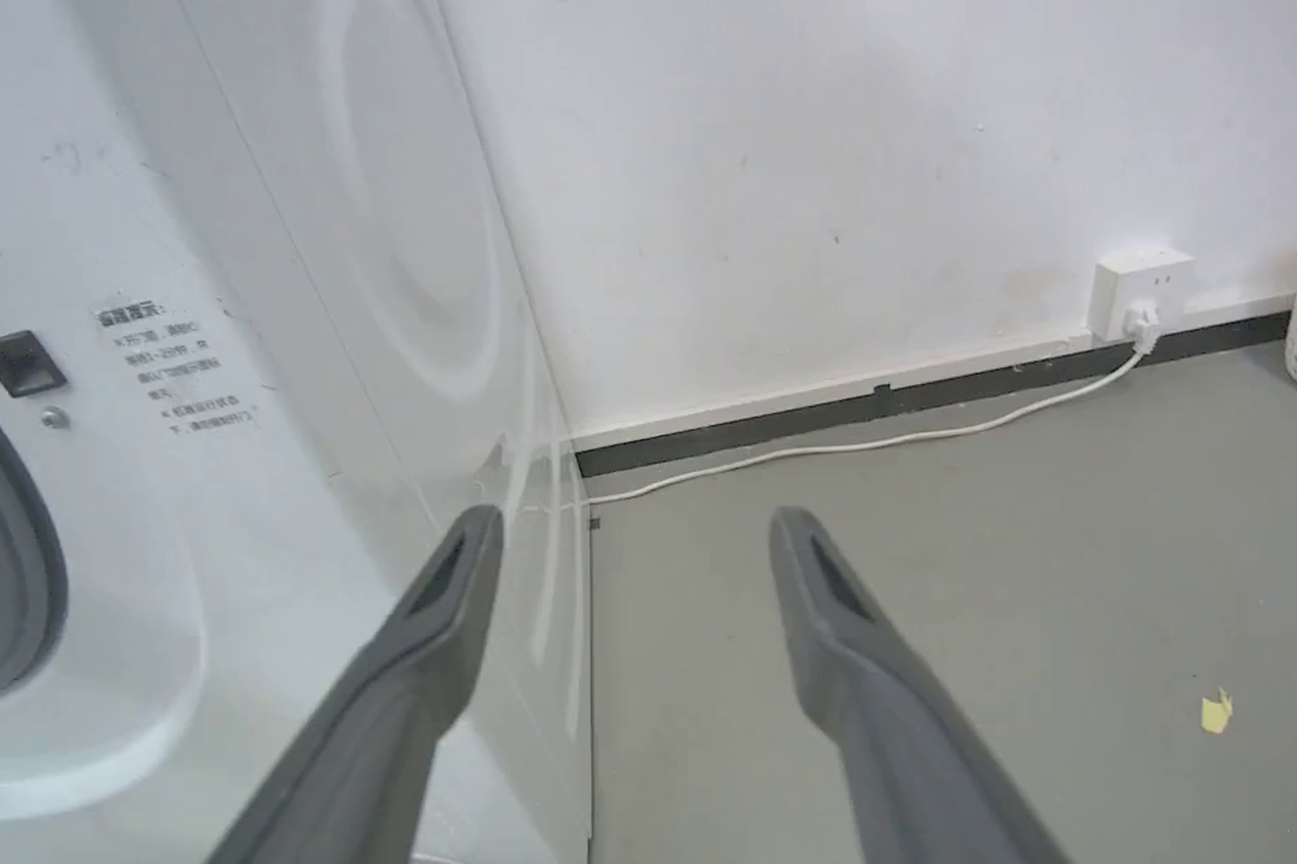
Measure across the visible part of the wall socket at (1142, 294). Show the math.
Physical size: about 10.9 cm
Edge pixels: (1092, 294), (1188, 294)
Size in the image = 1188 - 1092 = 96 px
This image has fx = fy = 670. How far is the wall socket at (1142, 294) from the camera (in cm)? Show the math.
Depth = focal length * physical size / size in the image = 670 * 10.9 / 96 = 76.1 cm
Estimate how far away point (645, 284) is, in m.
0.75
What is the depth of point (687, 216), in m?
0.70
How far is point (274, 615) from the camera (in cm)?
28.3
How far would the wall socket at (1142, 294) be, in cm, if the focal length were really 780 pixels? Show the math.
Depth = focal length * physical size / size in the image = 780 * 10.9 / 96 = 88.6 cm
